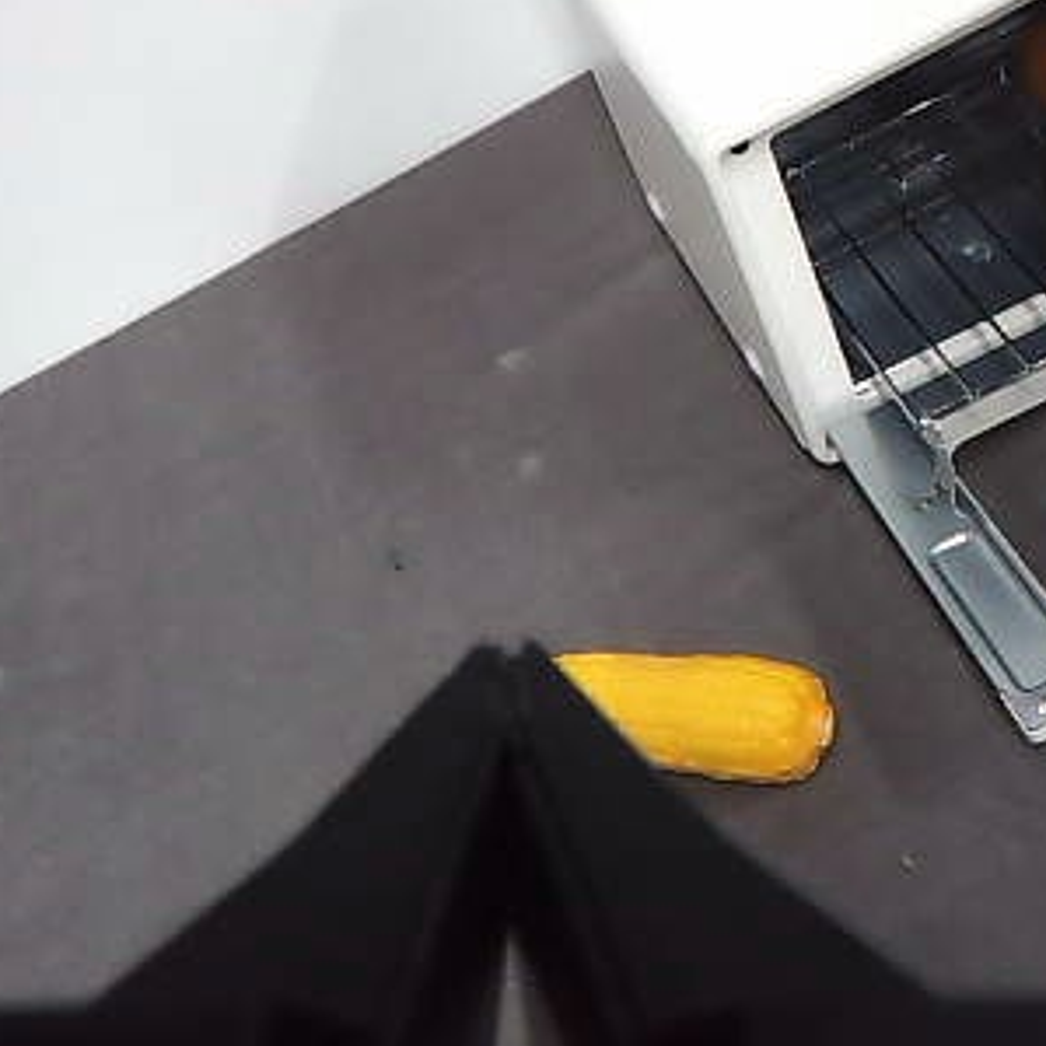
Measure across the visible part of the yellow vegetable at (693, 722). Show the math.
Physical size ≈ 4.3 cm
Opposite edges: (692, 773), (695, 654)
Size in the image = √((695 − 692)² + (773 − 654)²) = 119 px
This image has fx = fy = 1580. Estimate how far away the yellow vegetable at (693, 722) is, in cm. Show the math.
Depth = focal length × physical size / size in the image = 1580 × 4.3 / 119 = 57.1 cm
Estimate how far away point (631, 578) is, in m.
0.68
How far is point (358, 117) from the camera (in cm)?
91.0
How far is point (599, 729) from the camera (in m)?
0.11
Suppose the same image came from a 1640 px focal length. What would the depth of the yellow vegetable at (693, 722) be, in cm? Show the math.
Depth = focal length × physical size / size in the image = 1640 × 4.3 / 119 = 59.3 cm
